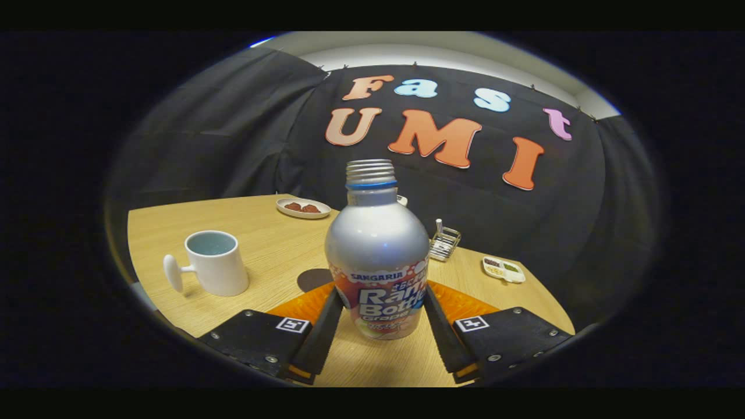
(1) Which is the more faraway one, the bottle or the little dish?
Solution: It would be the little dish.
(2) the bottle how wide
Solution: Something like 5.8 cm.
